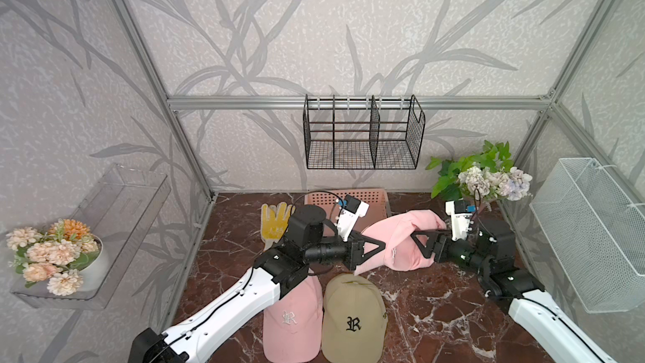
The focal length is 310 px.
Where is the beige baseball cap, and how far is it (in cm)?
(355, 321), 83.1 cm
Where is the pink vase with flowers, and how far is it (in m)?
(483, 179), 0.852 m
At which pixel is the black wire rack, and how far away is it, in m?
(338, 133), 1.068 m
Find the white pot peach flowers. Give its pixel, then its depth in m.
(67, 256), 0.518 m
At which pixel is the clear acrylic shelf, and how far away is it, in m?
(123, 209), 0.758 m
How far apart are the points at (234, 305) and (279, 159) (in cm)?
75.9
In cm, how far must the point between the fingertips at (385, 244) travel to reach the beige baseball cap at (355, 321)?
26.8
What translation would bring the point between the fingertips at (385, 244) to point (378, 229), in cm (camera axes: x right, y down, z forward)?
-1.5, -3.5, -0.3
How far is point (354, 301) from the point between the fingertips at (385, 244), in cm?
23.1
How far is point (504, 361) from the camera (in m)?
0.836
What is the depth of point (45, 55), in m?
0.594
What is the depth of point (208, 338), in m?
0.441
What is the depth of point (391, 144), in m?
1.123
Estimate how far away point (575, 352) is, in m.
0.452
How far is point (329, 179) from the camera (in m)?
1.226
